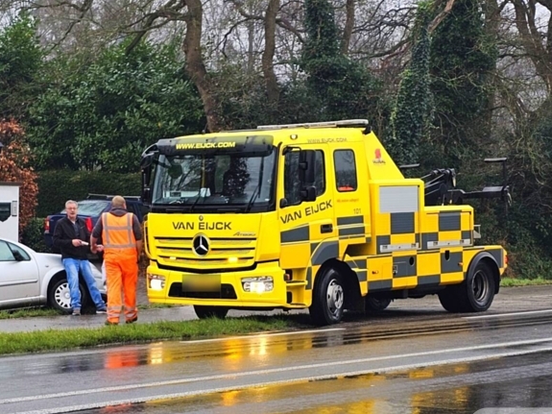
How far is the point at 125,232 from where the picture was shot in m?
16.9

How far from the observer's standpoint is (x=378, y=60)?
39.2m

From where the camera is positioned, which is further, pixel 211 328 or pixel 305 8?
pixel 305 8

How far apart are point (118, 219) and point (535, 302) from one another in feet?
32.1

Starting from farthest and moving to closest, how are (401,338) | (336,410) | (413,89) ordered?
(413,89) → (401,338) → (336,410)

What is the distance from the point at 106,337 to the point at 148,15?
18.4 metres

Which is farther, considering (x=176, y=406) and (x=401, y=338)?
(x=401, y=338)

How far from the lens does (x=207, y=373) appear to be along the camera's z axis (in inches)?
475

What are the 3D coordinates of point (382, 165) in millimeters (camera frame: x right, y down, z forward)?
(1640, -635, 18753)

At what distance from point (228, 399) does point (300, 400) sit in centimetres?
63

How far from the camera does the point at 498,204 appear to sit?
35084mm

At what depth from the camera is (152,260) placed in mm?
17746

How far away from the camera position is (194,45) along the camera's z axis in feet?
109

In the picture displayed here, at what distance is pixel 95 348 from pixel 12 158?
19.9 meters

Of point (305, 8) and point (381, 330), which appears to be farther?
point (305, 8)

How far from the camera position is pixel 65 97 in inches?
1418

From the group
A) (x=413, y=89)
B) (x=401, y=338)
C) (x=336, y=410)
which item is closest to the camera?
(x=336, y=410)

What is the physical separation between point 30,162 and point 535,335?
895 inches

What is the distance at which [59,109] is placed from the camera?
35.9 metres

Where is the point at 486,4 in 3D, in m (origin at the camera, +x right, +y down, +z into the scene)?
(5.99, -5.79, 35.04)

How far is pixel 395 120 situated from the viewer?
32.6m

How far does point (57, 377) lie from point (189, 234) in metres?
5.65

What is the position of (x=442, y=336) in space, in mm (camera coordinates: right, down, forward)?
(2174, 1702, 15927)
